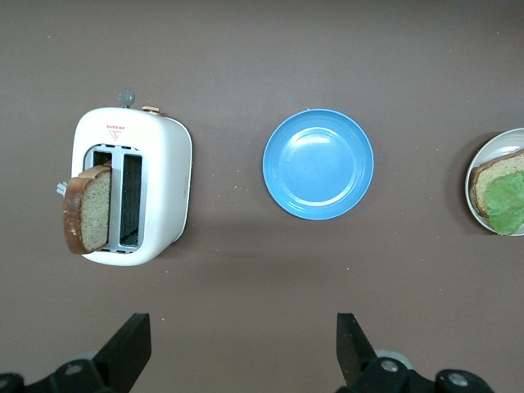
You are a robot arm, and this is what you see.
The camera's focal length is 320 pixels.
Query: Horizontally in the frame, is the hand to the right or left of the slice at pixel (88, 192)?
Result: Right.
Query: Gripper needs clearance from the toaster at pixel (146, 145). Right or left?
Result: Right.
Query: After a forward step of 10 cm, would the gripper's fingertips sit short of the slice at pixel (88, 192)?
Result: Yes.
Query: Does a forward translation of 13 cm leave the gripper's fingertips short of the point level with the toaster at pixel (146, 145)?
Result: Yes.
